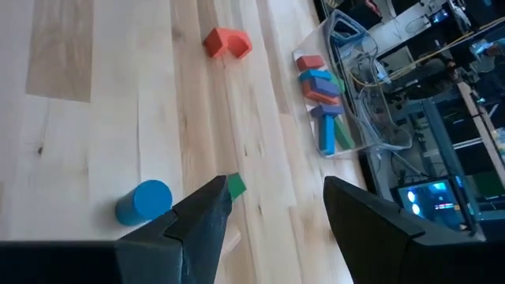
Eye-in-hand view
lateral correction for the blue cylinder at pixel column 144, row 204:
left
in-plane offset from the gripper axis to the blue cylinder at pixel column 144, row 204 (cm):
left 9; down 5
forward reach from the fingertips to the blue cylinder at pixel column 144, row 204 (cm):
6
